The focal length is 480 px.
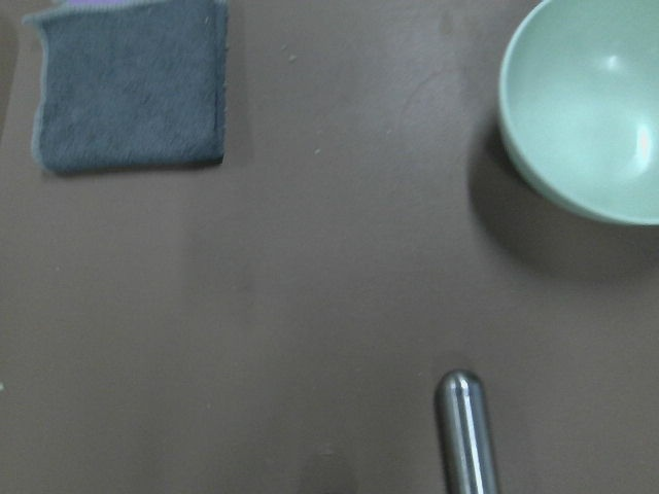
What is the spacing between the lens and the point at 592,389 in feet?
0.867

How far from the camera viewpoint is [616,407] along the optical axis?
0.262 metres

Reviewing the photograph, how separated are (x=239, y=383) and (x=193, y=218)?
4.17 inches

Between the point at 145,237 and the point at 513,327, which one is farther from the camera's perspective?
the point at 145,237

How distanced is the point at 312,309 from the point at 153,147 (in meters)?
0.143

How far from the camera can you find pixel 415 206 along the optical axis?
29.0 centimetres

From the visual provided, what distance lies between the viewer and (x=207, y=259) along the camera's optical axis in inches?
11.67

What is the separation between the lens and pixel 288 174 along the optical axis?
0.986 feet

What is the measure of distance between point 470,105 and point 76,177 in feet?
0.848

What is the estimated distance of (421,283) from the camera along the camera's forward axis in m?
0.282

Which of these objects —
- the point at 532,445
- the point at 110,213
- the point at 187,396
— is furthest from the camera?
the point at 110,213

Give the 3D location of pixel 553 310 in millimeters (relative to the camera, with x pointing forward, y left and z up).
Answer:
(273, -128, -37)

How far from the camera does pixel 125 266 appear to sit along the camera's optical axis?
301mm

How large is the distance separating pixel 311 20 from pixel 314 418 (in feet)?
0.833

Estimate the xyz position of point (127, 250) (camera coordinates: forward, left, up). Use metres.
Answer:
(0.302, 0.129, -0.003)

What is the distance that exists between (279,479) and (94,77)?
10.99 inches

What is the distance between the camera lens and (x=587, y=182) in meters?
0.275

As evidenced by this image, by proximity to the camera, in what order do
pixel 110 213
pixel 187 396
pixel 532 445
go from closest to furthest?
1. pixel 532 445
2. pixel 187 396
3. pixel 110 213

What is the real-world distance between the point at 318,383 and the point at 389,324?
5.4 centimetres

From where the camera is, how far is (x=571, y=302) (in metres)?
0.273

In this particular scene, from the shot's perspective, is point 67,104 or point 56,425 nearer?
point 56,425

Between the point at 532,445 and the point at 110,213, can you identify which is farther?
the point at 110,213

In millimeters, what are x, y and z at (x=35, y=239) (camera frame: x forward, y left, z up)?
(309, 192, 4)
